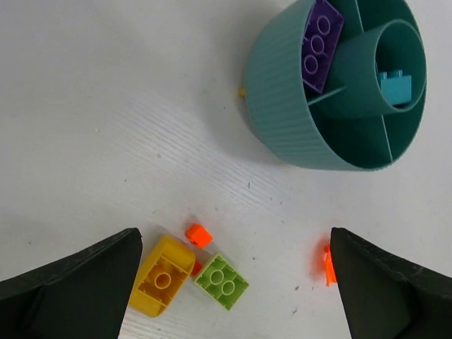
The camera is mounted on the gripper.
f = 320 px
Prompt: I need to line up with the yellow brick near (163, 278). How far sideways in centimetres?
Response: left 6.0 cm

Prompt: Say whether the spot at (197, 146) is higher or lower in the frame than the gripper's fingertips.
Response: higher

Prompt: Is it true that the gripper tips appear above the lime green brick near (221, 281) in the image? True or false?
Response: true

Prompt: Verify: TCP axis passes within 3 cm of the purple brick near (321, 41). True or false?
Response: false

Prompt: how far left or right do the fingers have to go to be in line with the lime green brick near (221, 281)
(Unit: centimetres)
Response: left 1.5 cm

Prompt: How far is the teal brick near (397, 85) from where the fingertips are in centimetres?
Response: 17.3 cm

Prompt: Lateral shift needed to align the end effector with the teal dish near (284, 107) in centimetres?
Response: right 3.4 cm

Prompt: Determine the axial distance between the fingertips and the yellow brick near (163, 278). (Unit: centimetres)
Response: 3.0 cm

